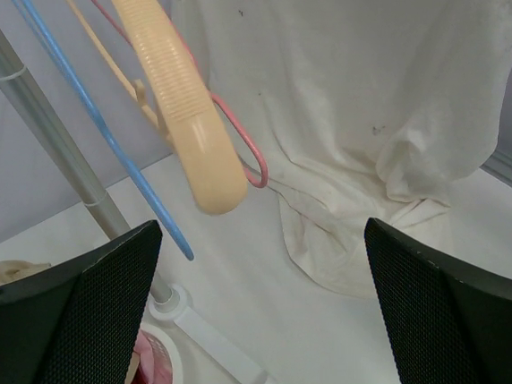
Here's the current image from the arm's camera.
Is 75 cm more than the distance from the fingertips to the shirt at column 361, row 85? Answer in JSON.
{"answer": true}
